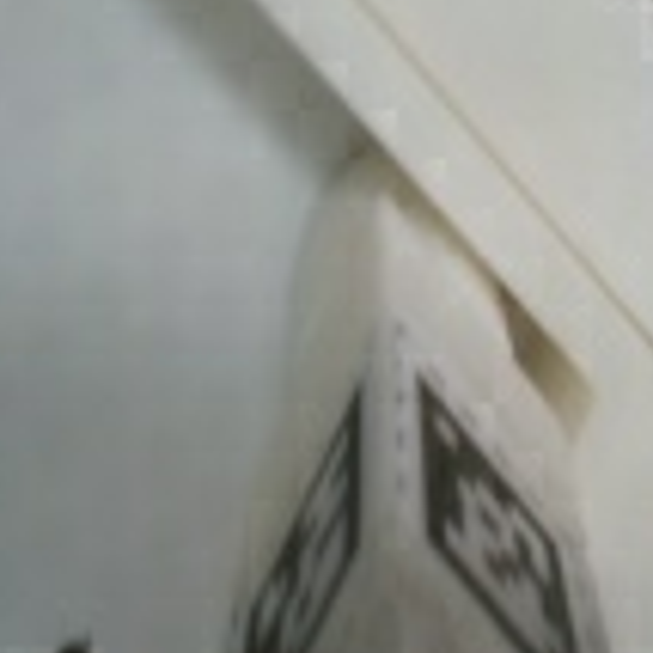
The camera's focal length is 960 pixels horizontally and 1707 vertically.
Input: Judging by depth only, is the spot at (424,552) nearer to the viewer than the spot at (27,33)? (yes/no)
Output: yes
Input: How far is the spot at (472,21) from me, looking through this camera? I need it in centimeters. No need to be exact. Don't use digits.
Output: twelve centimetres
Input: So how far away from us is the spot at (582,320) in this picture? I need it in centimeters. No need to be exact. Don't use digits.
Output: thirteen centimetres
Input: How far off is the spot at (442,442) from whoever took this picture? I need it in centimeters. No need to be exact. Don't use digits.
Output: ten centimetres
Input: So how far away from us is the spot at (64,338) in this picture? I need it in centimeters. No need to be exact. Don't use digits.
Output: sixteen centimetres
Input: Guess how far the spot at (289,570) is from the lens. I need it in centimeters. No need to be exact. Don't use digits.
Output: ten centimetres
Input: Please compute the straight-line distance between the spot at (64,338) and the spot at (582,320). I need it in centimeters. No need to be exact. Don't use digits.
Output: eight centimetres
